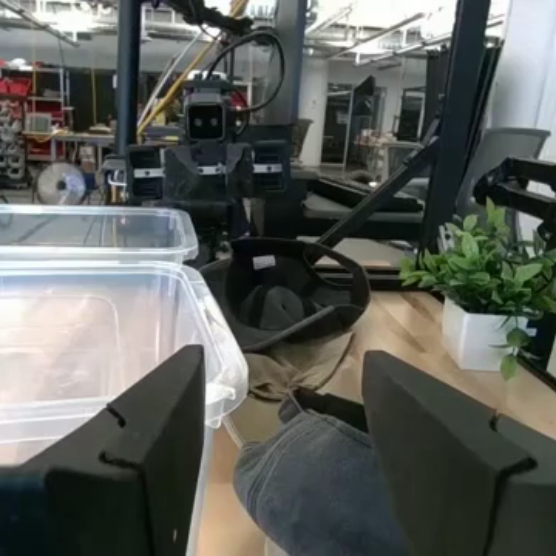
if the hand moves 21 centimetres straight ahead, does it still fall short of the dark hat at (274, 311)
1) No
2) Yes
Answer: 2
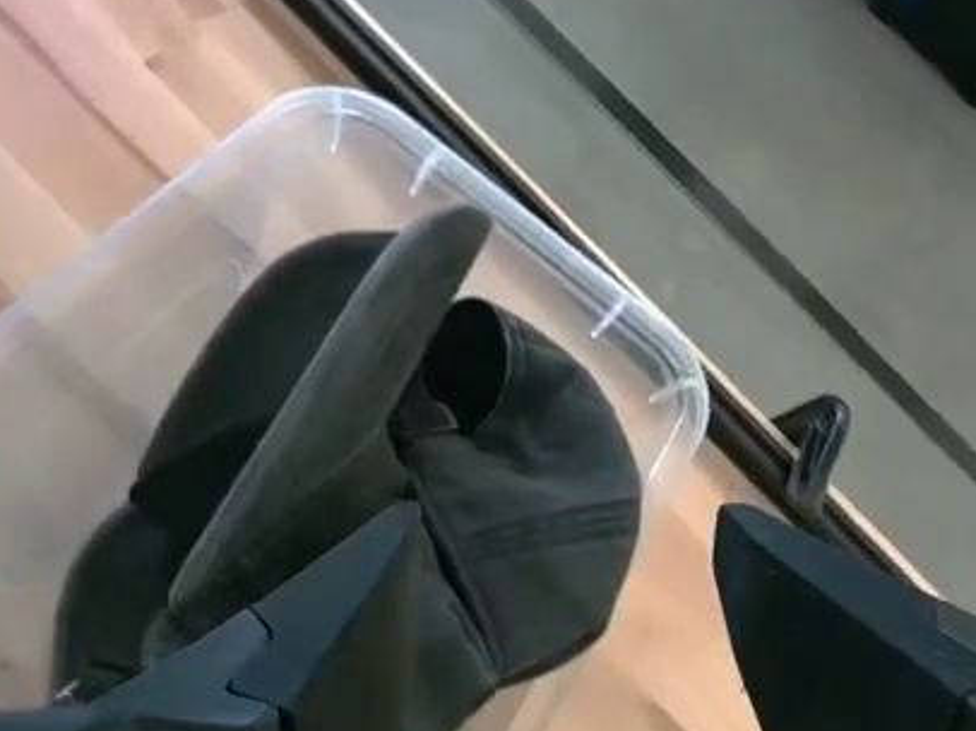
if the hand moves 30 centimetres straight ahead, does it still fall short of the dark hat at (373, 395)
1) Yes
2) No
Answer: 2
